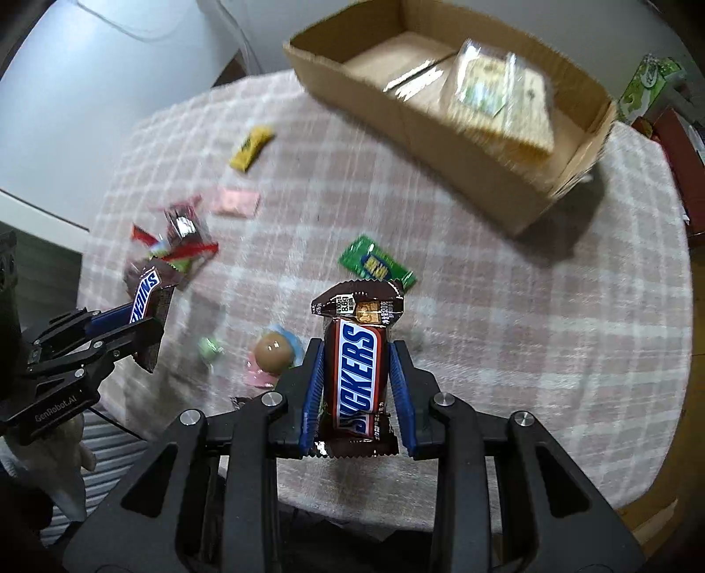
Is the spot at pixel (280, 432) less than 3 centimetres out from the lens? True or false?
false

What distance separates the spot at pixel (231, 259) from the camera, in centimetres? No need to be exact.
20 centimetres

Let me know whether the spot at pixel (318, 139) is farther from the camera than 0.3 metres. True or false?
false

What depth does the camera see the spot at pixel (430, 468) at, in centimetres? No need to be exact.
14 centimetres

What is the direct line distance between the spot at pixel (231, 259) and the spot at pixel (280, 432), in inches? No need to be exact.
7 inches

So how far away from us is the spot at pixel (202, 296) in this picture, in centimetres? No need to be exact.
20 centimetres

